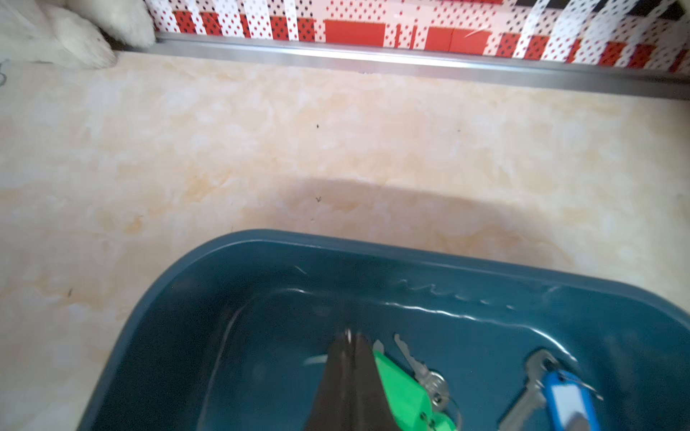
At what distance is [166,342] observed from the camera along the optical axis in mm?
109

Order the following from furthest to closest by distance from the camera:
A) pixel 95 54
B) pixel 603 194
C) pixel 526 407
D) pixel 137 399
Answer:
pixel 95 54
pixel 603 194
pixel 526 407
pixel 137 399

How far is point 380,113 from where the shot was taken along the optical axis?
8.73 inches

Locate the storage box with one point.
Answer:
[373,251]

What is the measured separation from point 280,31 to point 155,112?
16.3 centimetres

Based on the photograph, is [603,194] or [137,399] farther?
[603,194]

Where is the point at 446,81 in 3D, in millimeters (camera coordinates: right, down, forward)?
(97, -121, 239)

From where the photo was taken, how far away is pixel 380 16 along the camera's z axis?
267 millimetres

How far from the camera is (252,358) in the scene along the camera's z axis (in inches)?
5.71

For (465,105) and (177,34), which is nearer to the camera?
(465,105)

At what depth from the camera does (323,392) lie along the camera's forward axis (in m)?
0.066

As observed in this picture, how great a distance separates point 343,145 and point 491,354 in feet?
0.572

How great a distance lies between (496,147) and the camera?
0.689 ft

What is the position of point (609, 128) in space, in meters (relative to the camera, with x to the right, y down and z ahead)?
(0.236, -0.072, 0.219)

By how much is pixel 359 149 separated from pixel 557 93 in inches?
7.98

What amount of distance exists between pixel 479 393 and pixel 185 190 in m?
0.240

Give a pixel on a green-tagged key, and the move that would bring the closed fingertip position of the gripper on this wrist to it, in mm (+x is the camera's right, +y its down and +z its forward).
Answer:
(403, 391), offset (31, 44, 41)

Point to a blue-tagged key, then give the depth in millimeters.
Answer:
(564, 399), 136 millimeters

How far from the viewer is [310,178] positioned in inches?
7.73

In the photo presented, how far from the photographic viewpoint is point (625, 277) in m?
0.171
